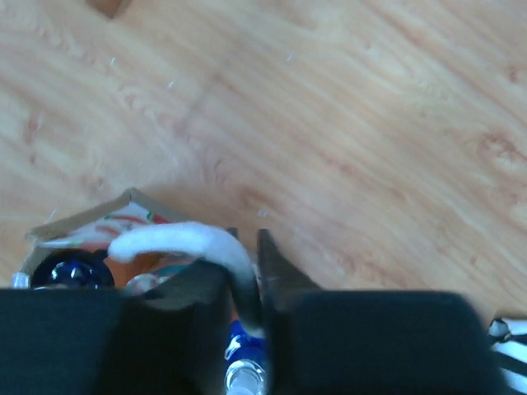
Does the TCP fall short of the black-and-white striped cloth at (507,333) after 4.1 cm along its heading?

No.

lateral delta fingertips to the black-and-white striped cloth
(Unit: cm)

The TCP must translate sideways to align with the black-and-white striped cloth, by 28 cm right.

